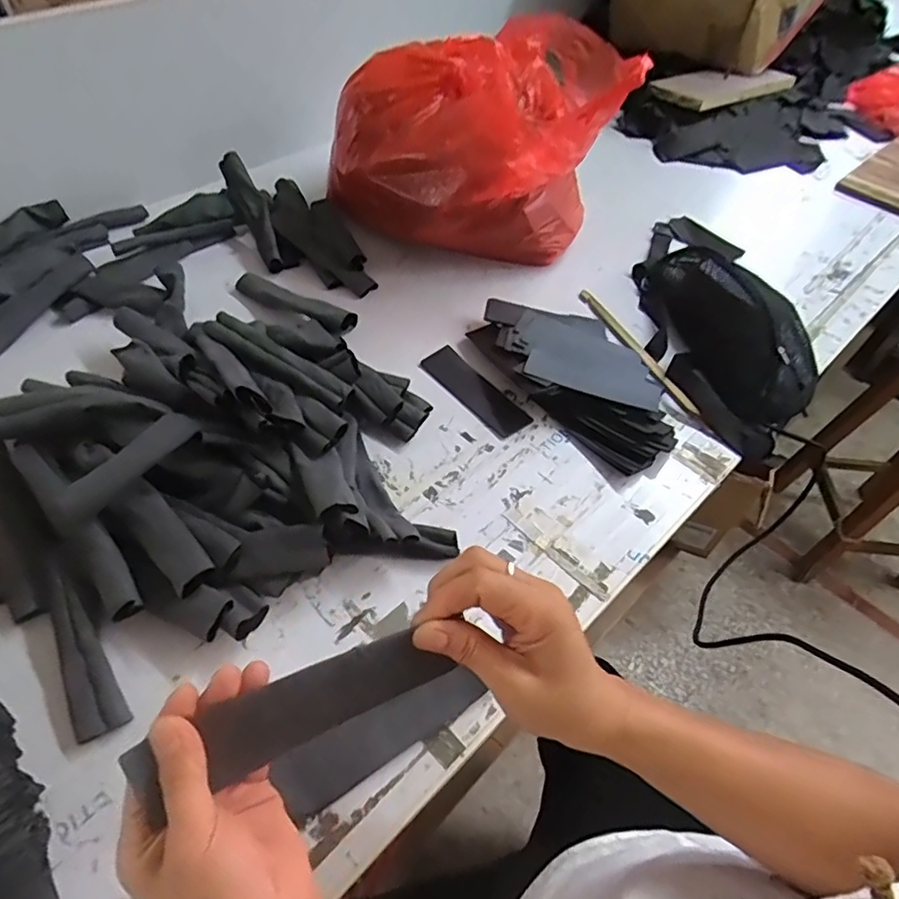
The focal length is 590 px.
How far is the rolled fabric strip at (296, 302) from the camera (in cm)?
73.2
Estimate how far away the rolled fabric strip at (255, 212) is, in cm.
81.5
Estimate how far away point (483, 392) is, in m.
0.679
